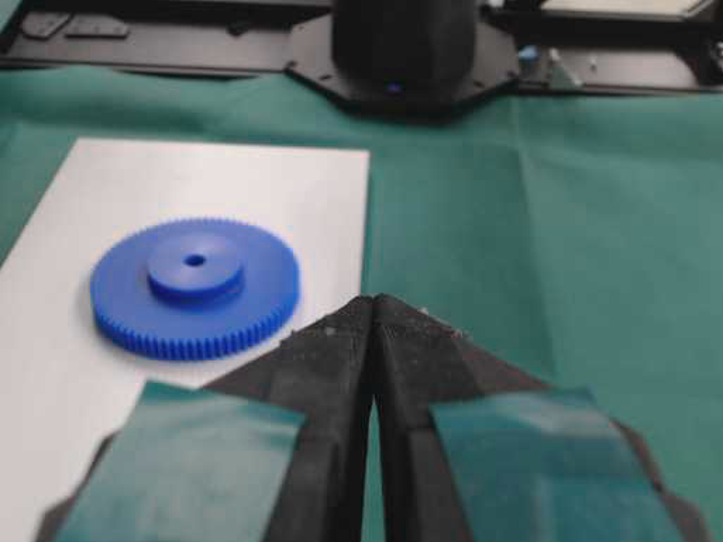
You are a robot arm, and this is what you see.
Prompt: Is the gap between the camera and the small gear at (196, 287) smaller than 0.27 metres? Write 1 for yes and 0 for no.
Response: 0

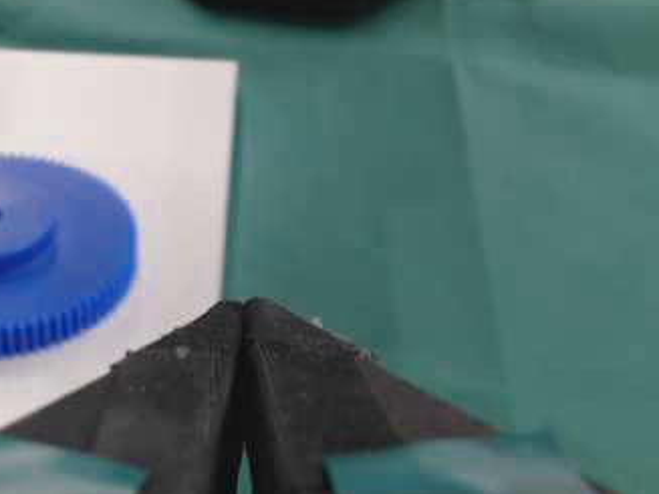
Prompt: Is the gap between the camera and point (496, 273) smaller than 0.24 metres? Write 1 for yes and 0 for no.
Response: 0

